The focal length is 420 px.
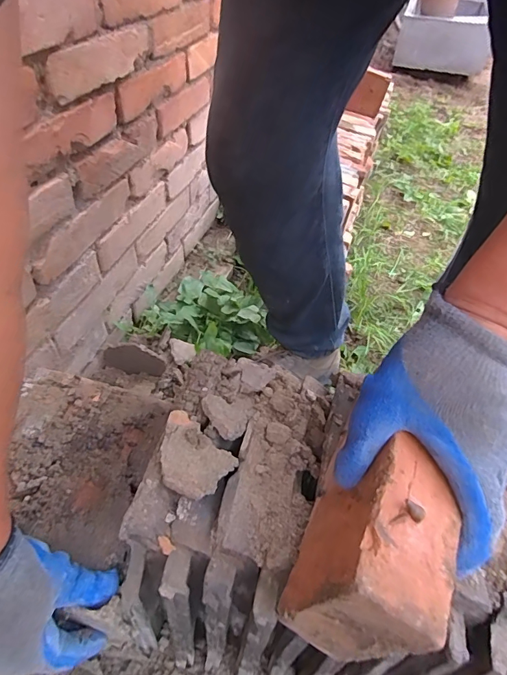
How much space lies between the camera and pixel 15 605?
31.0 cm

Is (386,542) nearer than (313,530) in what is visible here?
Yes

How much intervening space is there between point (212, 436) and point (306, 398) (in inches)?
4.22

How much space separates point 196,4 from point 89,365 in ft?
2.25

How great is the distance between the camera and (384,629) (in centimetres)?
21.3

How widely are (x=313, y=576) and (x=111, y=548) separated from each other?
25.1 centimetres

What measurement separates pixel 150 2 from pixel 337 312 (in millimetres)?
556

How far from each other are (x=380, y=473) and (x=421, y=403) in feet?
0.16

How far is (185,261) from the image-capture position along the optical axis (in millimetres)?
1065

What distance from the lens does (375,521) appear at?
0.750 feet

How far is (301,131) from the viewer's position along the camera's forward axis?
1.564ft

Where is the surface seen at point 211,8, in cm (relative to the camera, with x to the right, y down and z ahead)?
(-8.3, -65.0, 83.7)

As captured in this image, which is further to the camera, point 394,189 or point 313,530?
point 394,189

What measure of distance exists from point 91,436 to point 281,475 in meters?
0.26

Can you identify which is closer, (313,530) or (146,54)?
(313,530)

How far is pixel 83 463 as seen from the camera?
0.50 meters

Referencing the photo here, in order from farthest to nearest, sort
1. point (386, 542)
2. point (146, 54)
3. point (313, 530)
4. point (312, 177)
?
1. point (146, 54)
2. point (312, 177)
3. point (313, 530)
4. point (386, 542)

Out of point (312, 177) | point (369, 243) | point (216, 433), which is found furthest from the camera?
point (369, 243)

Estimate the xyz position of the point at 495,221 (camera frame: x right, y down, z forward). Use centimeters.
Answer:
(26.9, -13.0, 47.2)

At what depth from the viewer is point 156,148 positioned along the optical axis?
2.559ft

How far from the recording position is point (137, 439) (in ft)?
1.72

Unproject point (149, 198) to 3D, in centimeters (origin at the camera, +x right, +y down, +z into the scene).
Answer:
(-19.7, -26.3, 80.1)

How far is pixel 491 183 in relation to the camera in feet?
1.58
